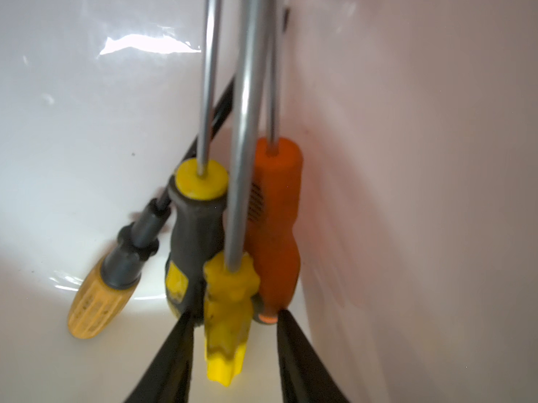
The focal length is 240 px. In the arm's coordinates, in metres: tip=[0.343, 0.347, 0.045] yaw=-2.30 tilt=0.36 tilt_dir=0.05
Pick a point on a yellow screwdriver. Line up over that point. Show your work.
Yellow screwdriver: pixel (229, 345)
Going straight down, the gripper lands at: (242, 324)
Gap right in the picture ≈ -0.002 m
Gap up in the picture ≈ -0.001 m
Picture right, in the arm's axes = (cos(yaw), sin(yaw)) = (cos(-2.30), sin(-2.30)) = (-0.666, -0.746)
Picture up, in the arm's axes = (-sin(yaw), cos(yaw)) = (0.746, -0.666)
Move = gap right × picture right + gap up × picture up = -0.002 × (-0.666, -0.746) + (-0.001) × (0.746, -0.666) = (0.001, 0.002) m
Target = tip + move = (0.343, 0.347) + (0.001, 0.002) = (0.344, 0.349) m
Distance to move = √(0.001² + 0.002²) = 0.002 m
Lined up already (within 0.02 m)? 0.002 < 0.02, so yes
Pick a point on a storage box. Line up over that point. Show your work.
Storage box: pixel (15, 81)
Going straight down, the gripper lands at: (242, 324)
Gap right in the picture ≈ -0.089 m
Gap up in the picture ≈ 0.086 m
Picture right, in the arm's axes = (cos(yaw), sin(yaw)) = (cos(-2.30), sin(-2.30)) = (-0.666, -0.746)
Picture up, in the arm's axes = (-sin(yaw), cos(yaw)) = (0.746, -0.666)
Move = gap right × picture right + gap up × picture up = -0.089 × (-0.666, -0.746) + 0.086 × (0.746, -0.666) = (0.123, 0.009) m
Target = tip + move = (0.343, 0.347) + (0.123, 0.009) = (0.466, 0.356) m
Distance to move = √(0.123² + 0.009²) = 0.123 m
Lined up already (within 0.02 m)? 0.123 ≥ 0.02, so no
